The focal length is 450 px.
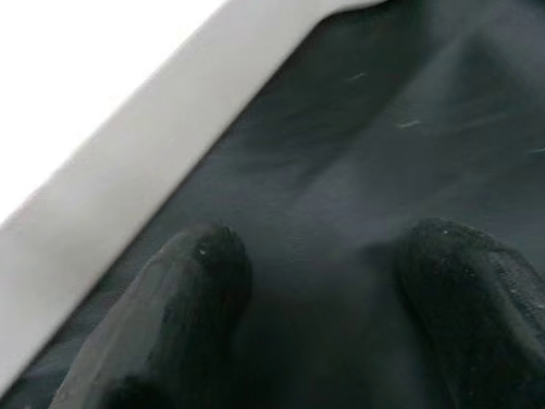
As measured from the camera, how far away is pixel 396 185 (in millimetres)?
110

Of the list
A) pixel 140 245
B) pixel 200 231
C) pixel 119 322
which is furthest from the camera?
pixel 140 245

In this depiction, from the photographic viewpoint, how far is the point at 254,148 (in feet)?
0.39

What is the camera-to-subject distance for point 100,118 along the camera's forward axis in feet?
0.30

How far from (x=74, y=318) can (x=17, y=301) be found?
0.02 meters

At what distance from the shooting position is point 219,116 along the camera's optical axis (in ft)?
0.38

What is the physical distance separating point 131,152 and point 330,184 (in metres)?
0.05

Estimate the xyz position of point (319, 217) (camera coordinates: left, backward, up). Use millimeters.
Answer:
(-11, -109, -3)

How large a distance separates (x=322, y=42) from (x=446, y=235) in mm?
79

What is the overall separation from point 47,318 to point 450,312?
3.25 inches

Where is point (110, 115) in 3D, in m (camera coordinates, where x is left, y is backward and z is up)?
(0.033, -0.091, 0.018)

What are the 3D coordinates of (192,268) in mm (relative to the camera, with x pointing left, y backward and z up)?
(13, -73, -11)

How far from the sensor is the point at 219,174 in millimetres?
116

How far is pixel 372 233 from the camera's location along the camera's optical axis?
105 millimetres

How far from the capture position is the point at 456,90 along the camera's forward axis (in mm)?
122

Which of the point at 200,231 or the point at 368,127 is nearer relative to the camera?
the point at 200,231

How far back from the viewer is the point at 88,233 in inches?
3.67

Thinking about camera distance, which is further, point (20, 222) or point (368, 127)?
point (368, 127)

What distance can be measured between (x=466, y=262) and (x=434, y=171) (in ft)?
0.15

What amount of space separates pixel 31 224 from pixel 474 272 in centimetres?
7.6

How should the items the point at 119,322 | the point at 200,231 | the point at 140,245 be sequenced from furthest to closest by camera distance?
the point at 140,245 > the point at 200,231 > the point at 119,322

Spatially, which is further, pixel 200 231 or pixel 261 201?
pixel 261 201

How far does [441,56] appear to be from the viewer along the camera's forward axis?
0.13 metres
